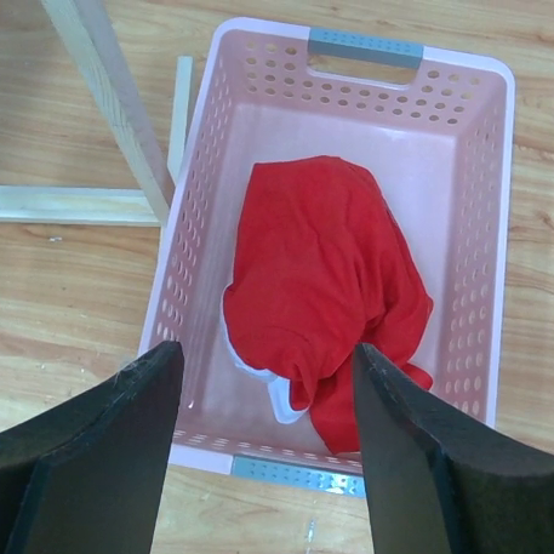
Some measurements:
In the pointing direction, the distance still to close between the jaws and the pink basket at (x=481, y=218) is 19 cm.
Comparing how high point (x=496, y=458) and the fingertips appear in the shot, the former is lower.
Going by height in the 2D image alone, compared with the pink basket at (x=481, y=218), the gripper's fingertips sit lower.
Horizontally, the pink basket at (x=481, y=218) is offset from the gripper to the right.
